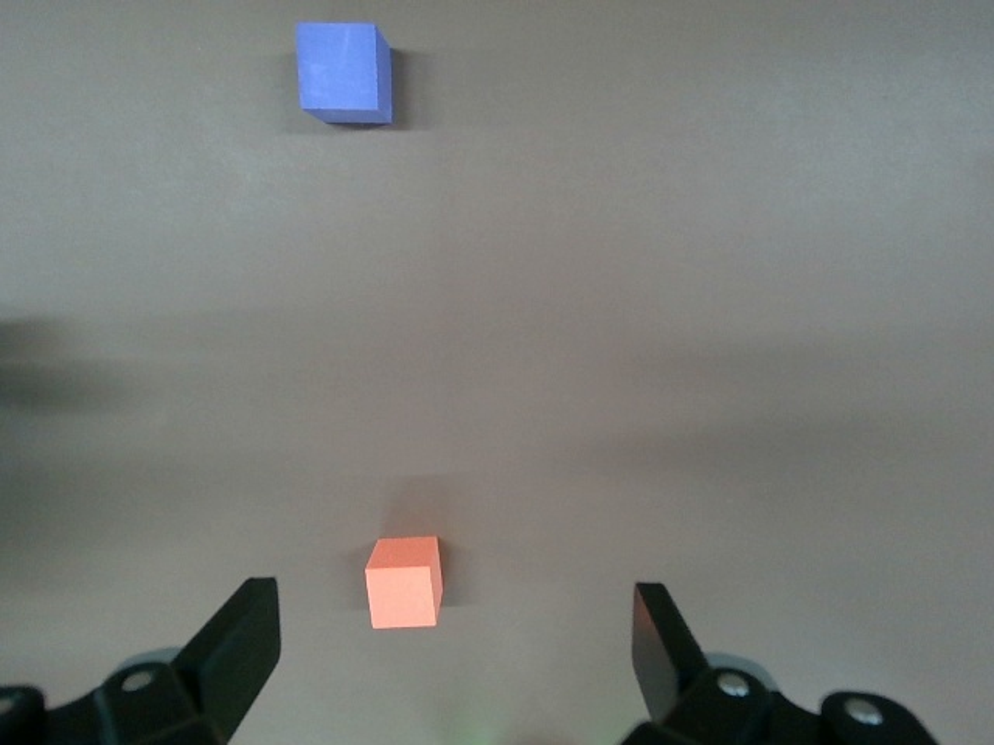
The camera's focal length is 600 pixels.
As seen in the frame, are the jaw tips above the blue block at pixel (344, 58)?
No.
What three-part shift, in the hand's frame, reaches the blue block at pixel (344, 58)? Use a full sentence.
To bring the fingertips to the blue block at pixel (344, 58), the gripper must move 10.4 cm to the left, 26.4 cm up and 31.9 cm forward.
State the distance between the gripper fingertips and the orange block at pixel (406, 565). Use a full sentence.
Distance from the claw tips to the orange block at pixel (406, 565) is estimated at 41.3 cm.
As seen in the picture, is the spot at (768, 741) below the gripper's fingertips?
Yes.
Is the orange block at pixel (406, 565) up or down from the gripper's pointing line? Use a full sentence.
For pointing at the orange block at pixel (406, 565), the required vertical shift in the gripper frame is down.
